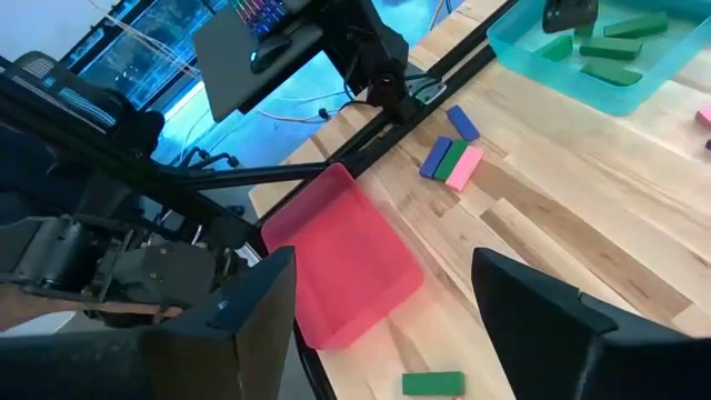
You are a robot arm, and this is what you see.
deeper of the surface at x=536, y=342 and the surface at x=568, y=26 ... the surface at x=568, y=26
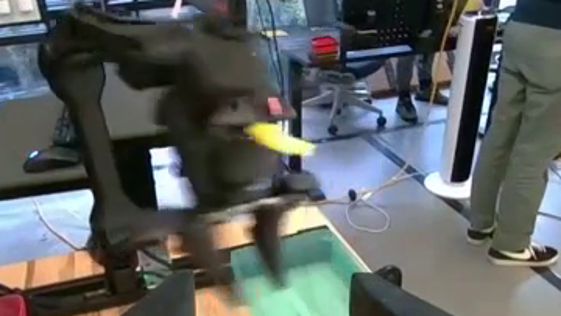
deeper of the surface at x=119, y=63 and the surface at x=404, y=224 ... the surface at x=404, y=224
